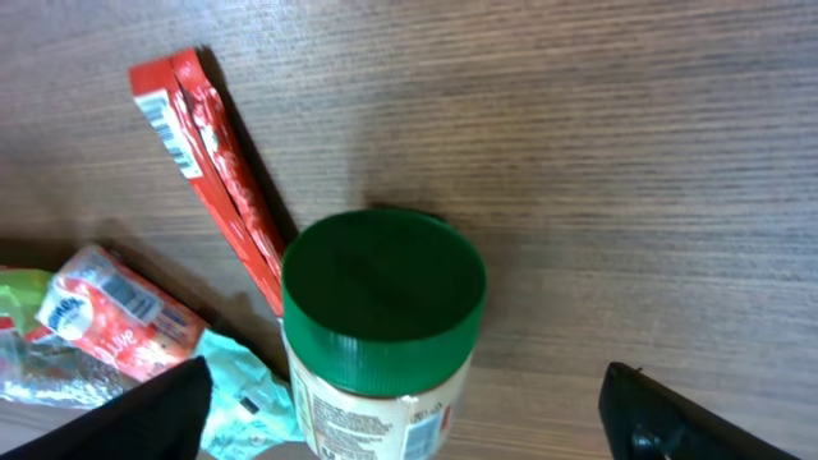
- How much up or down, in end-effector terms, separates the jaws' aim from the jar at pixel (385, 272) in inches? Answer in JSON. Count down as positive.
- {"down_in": -0.2}
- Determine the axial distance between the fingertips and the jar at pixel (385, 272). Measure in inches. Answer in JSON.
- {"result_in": 1.6}
